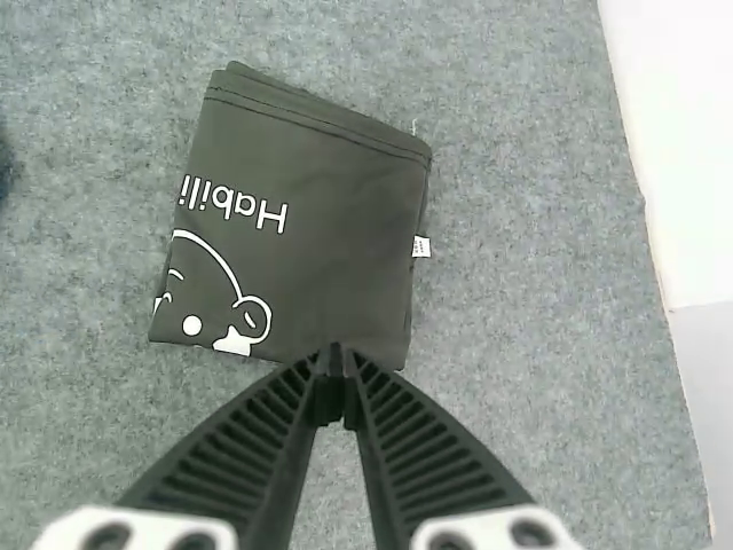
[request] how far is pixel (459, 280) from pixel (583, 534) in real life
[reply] About 21.2 centimeters, straight-line.
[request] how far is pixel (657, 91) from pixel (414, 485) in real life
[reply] About 46.6 centimeters, straight-line.
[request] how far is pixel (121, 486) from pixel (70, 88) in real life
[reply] About 23.4 centimeters, straight-line.
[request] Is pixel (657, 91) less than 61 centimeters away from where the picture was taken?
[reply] Yes
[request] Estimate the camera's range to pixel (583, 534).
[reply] I'd say 38.8 centimeters.
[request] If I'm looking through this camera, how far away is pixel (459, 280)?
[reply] Looks like 38.5 centimeters.
